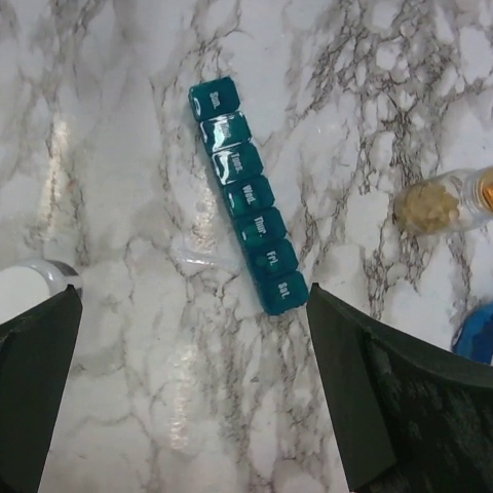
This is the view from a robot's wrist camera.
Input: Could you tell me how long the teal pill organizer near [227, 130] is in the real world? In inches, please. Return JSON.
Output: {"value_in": 1.6}
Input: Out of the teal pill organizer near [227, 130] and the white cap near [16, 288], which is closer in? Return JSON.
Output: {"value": "white cap"}
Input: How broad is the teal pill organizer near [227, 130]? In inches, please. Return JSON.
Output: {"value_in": 1.0}
